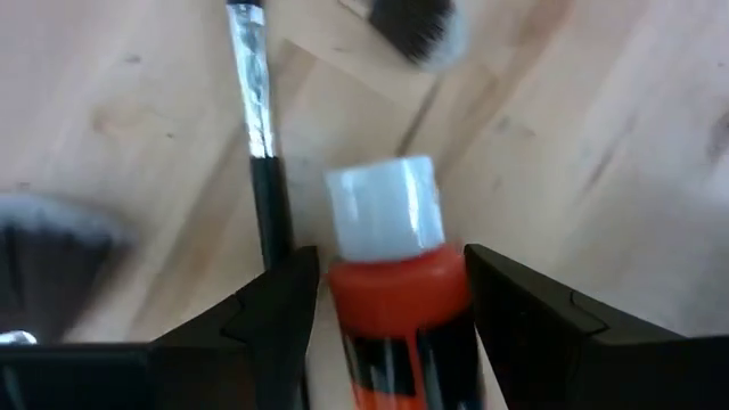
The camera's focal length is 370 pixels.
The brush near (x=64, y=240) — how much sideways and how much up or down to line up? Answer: left 3.4 inches, up 0.5 inches
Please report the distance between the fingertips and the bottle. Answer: ~1.2 inches
